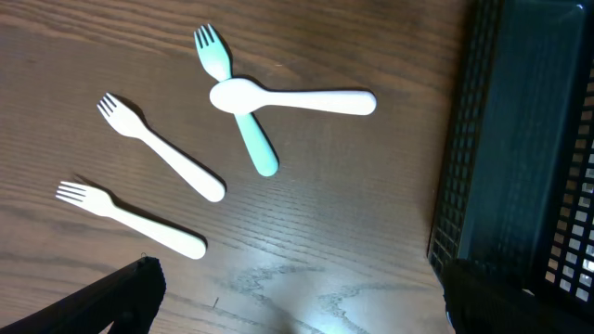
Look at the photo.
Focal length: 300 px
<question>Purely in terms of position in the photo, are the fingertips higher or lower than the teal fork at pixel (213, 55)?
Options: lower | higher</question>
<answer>lower</answer>
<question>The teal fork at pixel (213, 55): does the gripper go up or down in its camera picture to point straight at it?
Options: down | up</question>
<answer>up</answer>
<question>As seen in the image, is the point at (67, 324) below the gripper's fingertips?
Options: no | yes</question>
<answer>yes</answer>
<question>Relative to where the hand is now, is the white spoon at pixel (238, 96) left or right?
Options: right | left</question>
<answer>left</answer>
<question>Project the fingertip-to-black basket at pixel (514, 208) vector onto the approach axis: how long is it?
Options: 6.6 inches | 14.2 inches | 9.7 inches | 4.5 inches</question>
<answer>6.6 inches</answer>
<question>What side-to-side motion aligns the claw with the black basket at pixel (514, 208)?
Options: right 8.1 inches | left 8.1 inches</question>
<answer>right 8.1 inches</answer>
